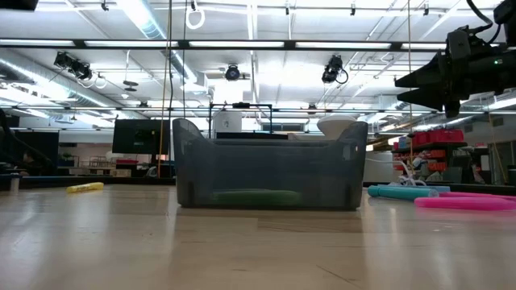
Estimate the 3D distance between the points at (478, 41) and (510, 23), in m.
0.043
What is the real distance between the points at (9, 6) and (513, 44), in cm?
64.9
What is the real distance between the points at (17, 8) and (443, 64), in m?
0.526
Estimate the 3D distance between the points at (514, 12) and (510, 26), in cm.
2.0
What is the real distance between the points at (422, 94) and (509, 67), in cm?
12.1
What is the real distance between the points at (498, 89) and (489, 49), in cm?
6.3
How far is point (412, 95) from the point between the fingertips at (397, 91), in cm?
3.2
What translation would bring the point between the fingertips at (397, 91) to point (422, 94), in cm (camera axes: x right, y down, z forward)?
4.5, 0.6, 0.1
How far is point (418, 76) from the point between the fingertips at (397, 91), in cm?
5.0
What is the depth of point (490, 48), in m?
0.404
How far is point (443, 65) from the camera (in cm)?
39.9
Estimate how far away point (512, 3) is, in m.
0.390
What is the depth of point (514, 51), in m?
0.386
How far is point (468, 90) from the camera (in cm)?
41.4
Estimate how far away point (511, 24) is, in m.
0.392
